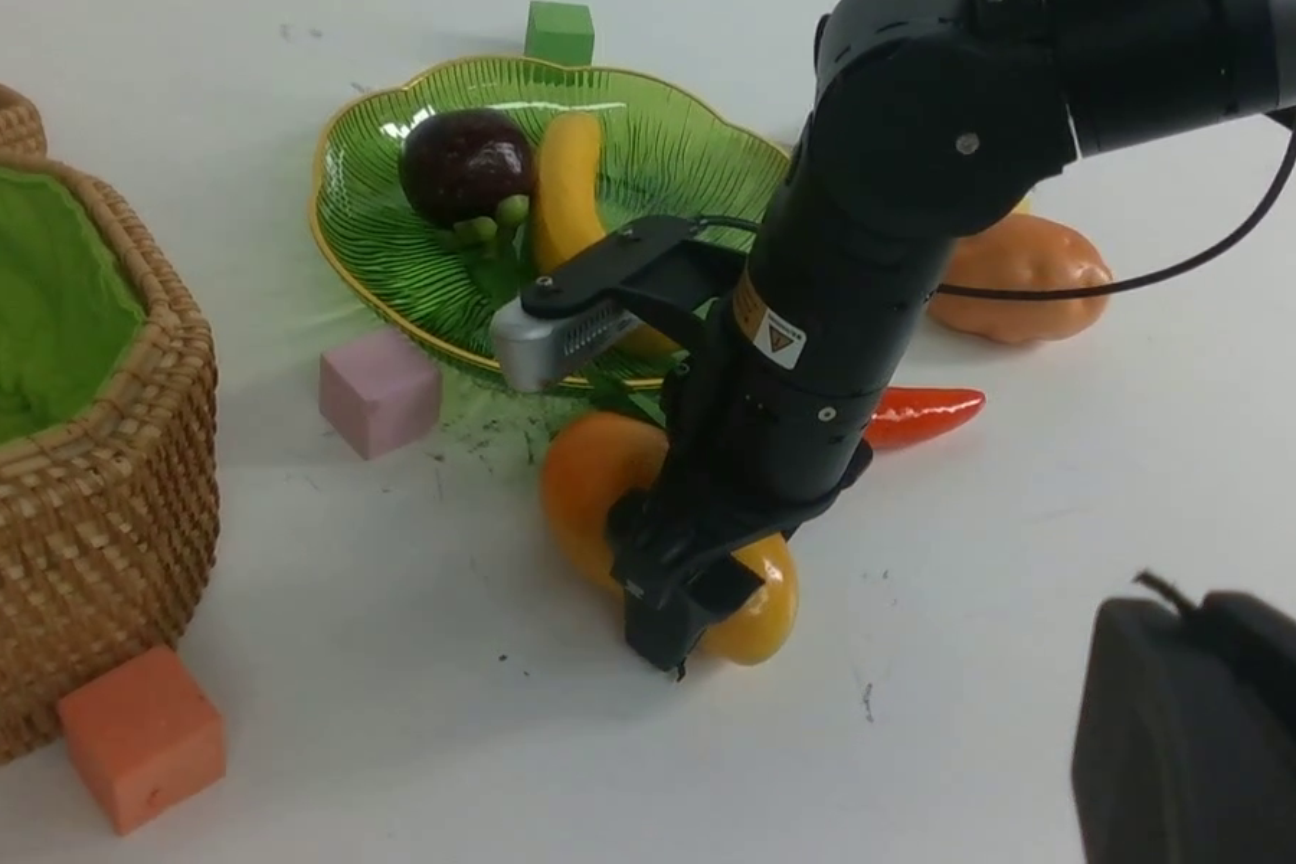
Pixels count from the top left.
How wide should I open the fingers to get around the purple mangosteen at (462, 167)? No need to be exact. Around 6 cm across.
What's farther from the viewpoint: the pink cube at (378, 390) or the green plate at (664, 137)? The more distant is the green plate.
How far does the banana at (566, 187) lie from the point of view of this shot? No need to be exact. Roughly 60 cm.
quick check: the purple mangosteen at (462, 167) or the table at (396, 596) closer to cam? Pretty sure it's the table.
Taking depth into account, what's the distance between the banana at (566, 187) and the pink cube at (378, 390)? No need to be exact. Just about 15 cm.
